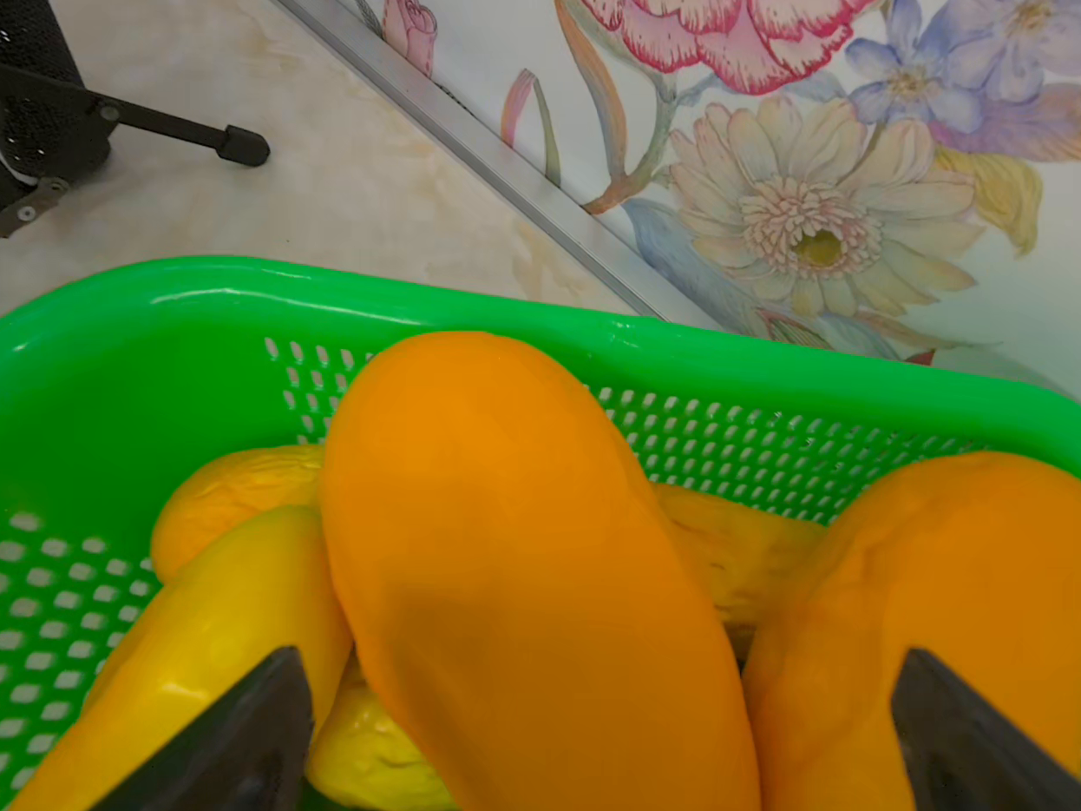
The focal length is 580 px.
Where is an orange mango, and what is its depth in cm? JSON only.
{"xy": [517, 581], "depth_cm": 12.3}
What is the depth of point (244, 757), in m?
0.08
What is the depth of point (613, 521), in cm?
13.1
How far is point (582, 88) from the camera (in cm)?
29.3
